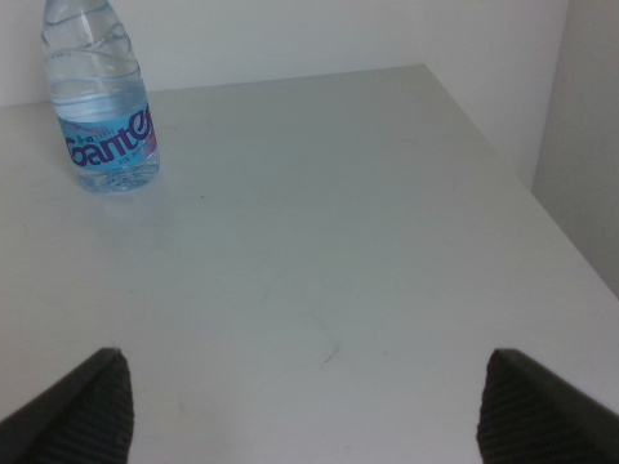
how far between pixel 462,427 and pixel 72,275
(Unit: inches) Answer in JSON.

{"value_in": 9.9}

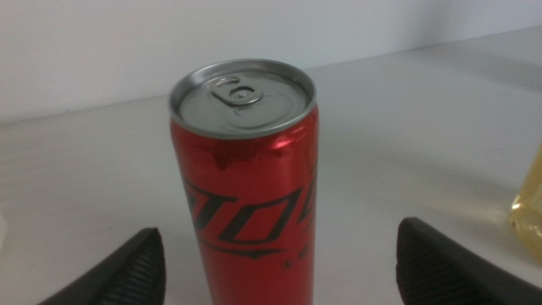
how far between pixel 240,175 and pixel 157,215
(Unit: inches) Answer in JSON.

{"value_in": 7.6}

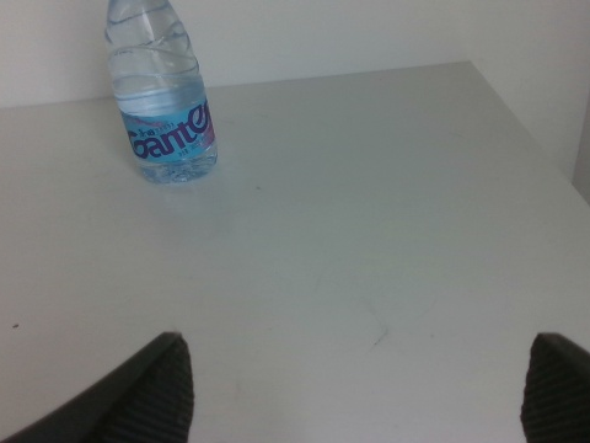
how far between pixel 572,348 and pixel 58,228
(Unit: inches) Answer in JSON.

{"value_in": 15.7}

